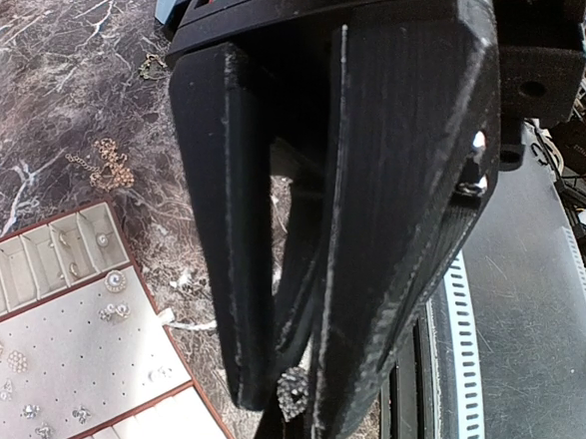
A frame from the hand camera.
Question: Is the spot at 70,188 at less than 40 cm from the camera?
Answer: Yep.

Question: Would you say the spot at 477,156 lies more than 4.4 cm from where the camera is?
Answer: Yep.

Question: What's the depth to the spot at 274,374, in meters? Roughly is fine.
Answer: 0.07 m.

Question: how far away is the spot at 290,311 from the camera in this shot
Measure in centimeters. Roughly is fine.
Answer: 8 cm.

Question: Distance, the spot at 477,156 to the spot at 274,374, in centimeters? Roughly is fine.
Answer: 6 cm.

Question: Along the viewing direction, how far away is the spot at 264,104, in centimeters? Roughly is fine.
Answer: 6 cm.

